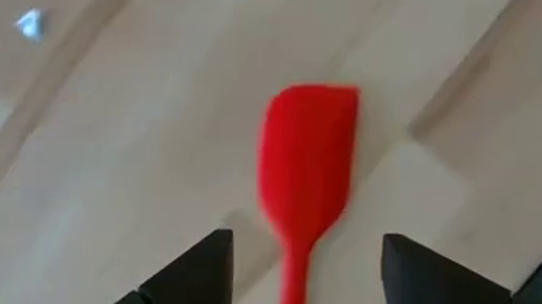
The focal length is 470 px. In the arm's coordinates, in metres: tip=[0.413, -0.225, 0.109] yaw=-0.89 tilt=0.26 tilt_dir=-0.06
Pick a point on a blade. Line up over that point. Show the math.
Blade: at (308, 156)
Where the gripper would land: (245, 186)
Error right in the picture ≈ 0.025 m
Error up in the picture ≈ 0.013 m
Picture right, in the arm's axes = (cos(yaw), sin(yaw)) = (cos(-0.89), sin(-0.89)) = (0.629, -0.777)
Picture up, in the arm's axes = (-sin(yaw), cos(yaw)) = (0.777, 0.629)
Move = error right × picture right + error up × picture up = 0.025 × (0.629, -0.777) + 0.013 × (0.777, 0.629) = (0.026, -0.011) m
Target = tip + move = (0.413, -0.225) + (0.026, -0.011) = (0.439, -0.236) m
Distance to move = √(0.026² + (-0.011)²) = 0.028 m
Lined up before moving (within 0.02 m)? 0.028 ≥ 0.02, so no
